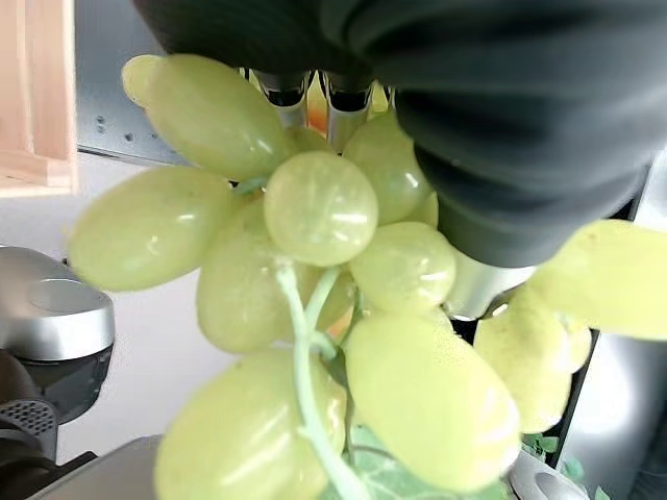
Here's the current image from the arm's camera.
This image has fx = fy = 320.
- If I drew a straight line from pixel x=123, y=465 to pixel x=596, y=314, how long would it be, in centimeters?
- 26.2 cm
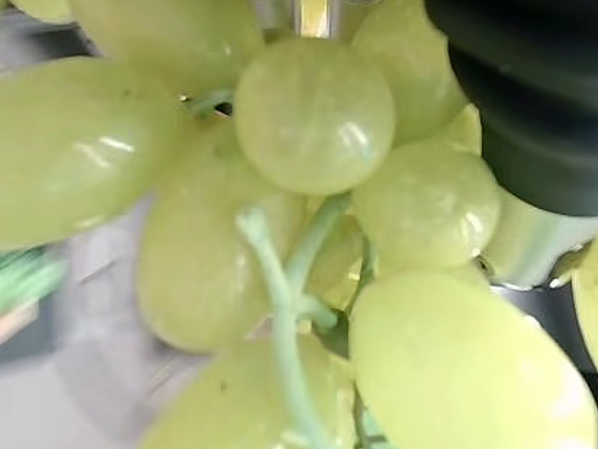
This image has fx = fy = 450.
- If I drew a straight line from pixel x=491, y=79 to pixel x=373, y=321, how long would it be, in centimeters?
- 4.7 cm
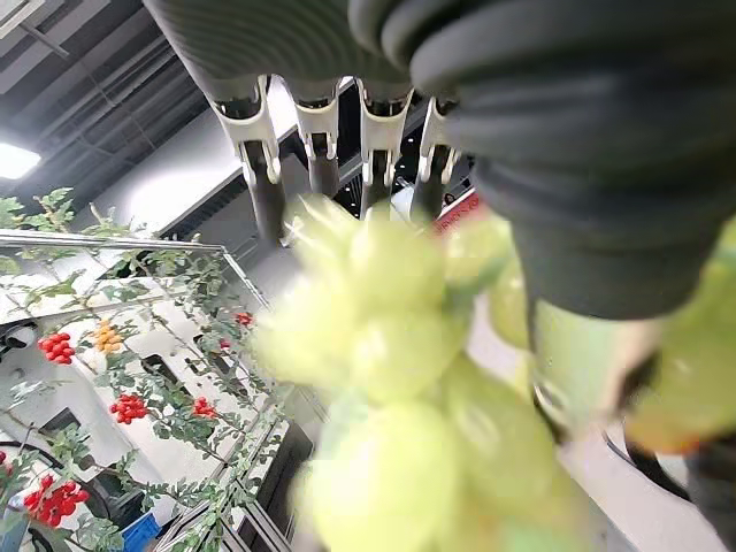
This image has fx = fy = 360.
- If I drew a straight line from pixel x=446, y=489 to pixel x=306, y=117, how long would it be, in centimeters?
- 14.0 cm
